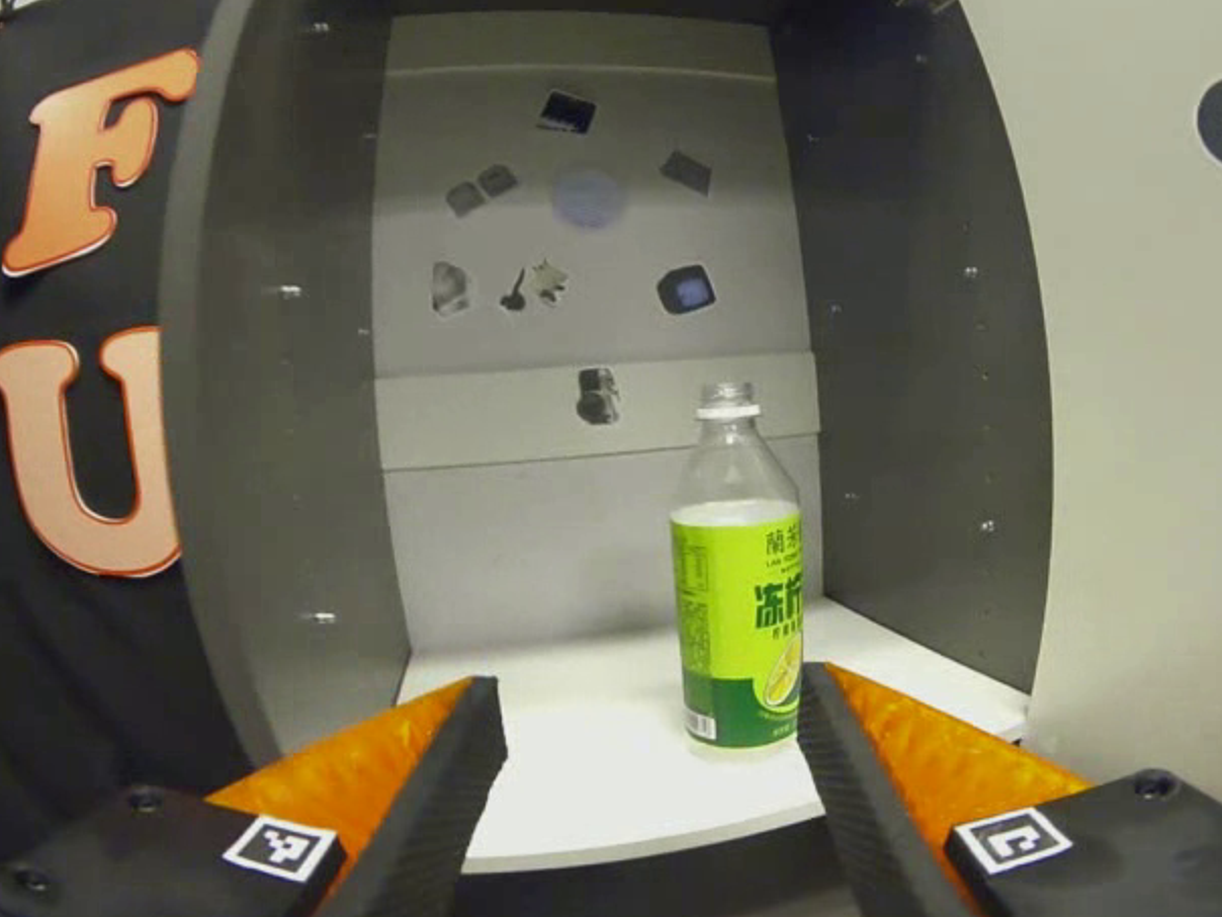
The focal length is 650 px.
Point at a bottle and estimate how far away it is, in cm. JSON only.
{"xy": [739, 584], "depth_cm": 27.5}
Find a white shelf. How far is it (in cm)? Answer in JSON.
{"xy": [589, 788], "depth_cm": 25.8}
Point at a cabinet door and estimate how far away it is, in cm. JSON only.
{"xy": [1176, 320], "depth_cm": 18.8}
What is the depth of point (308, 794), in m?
0.082
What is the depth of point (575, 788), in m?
0.257
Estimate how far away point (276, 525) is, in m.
0.232
